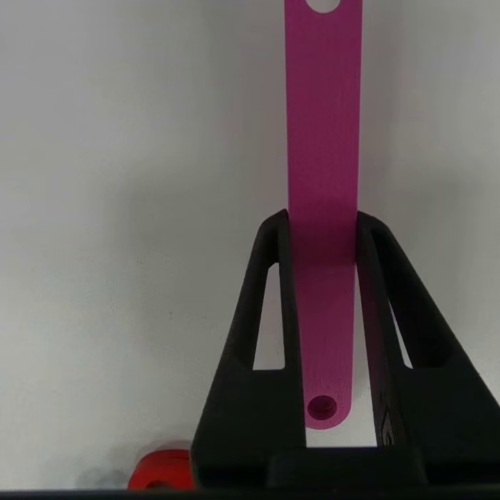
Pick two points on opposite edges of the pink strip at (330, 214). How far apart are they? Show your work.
True span ≈ 1.7 cm
Edge pixels: (288, 214), (357, 214)
Span in the image = 357 − 288 = 69 px
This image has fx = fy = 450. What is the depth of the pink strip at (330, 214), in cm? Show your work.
Distance = focal length × true span / span in the image = 450 × 1.7 / 69 = 11.1 cm
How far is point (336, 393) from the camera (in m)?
0.130
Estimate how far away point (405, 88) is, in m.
0.133
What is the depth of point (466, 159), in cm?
13.7
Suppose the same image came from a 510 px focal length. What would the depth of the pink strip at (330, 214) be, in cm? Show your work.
Distance = focal length × true span / span in the image = 510 × 1.7 / 69 = 12.6 cm
